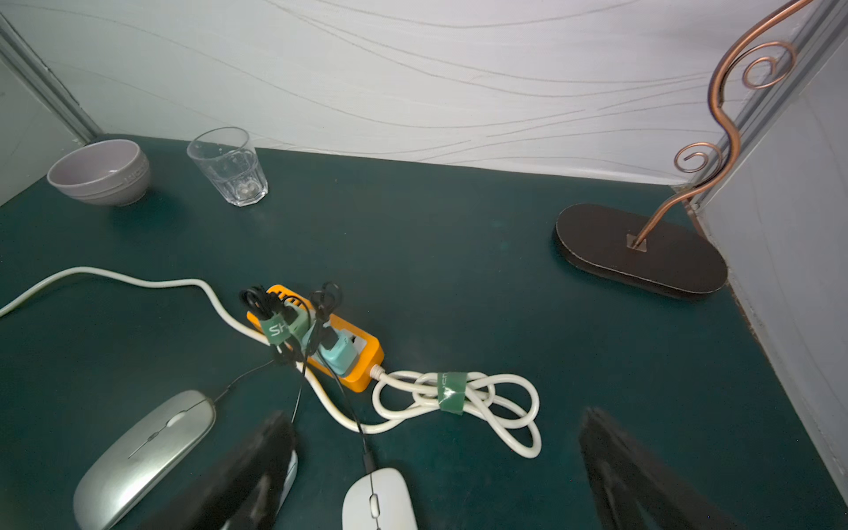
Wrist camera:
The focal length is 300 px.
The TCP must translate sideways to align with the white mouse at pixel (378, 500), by 1.9 inches to the left.
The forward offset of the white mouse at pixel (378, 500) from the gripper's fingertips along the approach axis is 3.1 inches.
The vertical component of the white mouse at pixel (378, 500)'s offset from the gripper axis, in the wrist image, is 7.8 inches down.
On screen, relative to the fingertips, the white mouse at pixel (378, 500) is lower.
